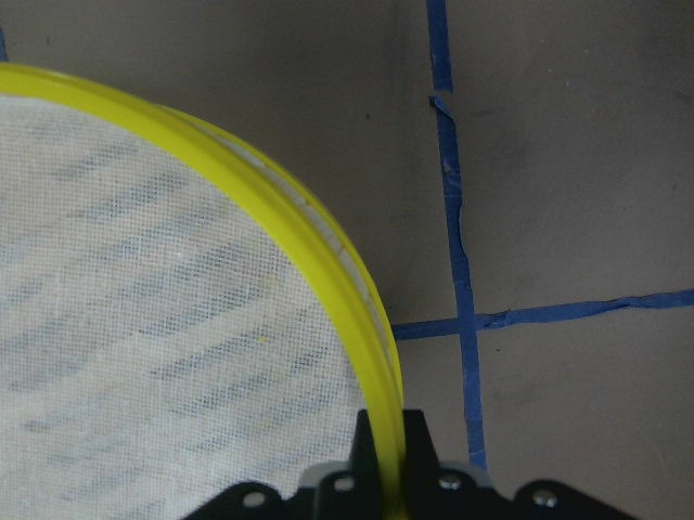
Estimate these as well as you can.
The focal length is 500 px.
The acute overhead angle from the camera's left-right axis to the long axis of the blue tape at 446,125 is 82 deg.
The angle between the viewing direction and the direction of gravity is 10 deg.
